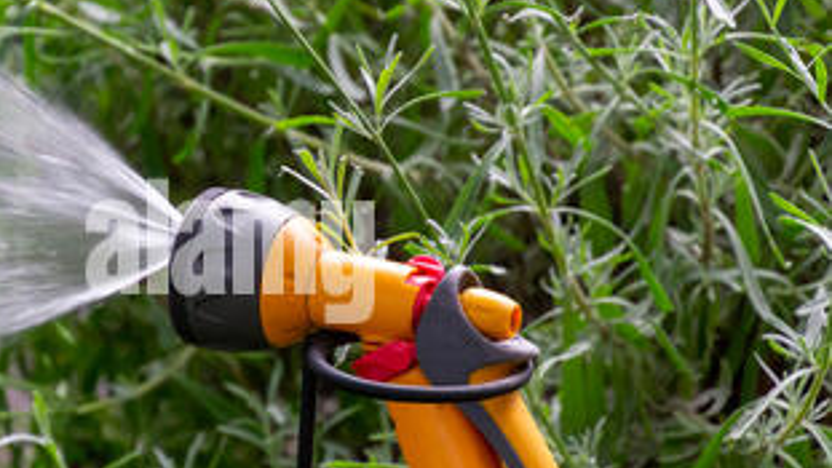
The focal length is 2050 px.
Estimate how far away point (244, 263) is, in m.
0.68
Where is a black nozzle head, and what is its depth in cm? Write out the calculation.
Pixel: (223, 268)
Endpoints: (207, 346), (239, 191)
Size in the image = √((239 - 207)² + (346 - 191)²) = 158 px
True size ≈ 5.3 cm
Depth = focal length × true size / size in the image = 2050 × 5.3 / 158 = 68.8 cm
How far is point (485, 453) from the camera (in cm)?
69.0
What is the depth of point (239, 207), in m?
0.69
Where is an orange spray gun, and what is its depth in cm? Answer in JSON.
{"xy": [421, 383], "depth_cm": 68.3}
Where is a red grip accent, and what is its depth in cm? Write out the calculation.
Pixel: (402, 348)
Endpoints: (375, 381), (434, 258)
Size in the image = √((434 - 375)² + (381 - 258)²) = 136 px
True size ≈ 4.6 cm
Depth = focal length × true size / size in the image = 2050 × 4.6 / 136 = 69.3 cm
